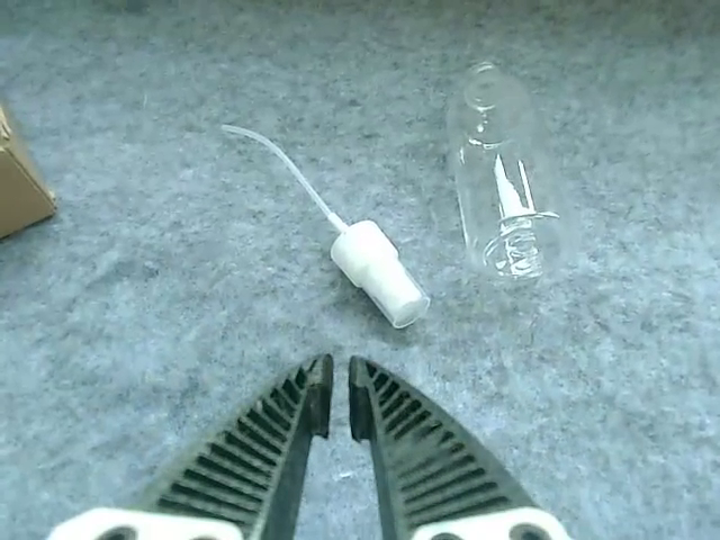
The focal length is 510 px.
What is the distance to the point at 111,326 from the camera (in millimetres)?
202

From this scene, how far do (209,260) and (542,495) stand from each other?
0.16 m

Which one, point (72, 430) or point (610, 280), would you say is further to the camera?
point (610, 280)

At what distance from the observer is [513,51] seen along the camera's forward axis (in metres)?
0.29

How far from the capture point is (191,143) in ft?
0.85

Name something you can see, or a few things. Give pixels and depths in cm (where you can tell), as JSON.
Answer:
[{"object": "cardboard box", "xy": [18, 191], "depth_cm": 21.5}, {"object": "clear uncapped bottle", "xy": [504, 170]}]

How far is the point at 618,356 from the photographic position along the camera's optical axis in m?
0.19

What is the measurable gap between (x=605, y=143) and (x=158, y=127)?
229 mm

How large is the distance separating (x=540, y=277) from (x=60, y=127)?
0.26 metres

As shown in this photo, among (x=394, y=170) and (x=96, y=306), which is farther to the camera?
(x=394, y=170)

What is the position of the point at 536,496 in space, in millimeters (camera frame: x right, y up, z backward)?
(53, -73, -164)

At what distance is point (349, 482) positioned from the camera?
16.8 centimetres

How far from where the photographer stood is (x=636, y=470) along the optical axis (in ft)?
0.55

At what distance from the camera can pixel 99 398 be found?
0.19 metres

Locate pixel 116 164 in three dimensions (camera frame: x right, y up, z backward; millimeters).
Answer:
(-127, 53, -253)

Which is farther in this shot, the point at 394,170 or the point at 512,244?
the point at 394,170

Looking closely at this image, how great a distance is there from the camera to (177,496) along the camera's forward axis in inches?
3.16

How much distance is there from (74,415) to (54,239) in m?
0.09
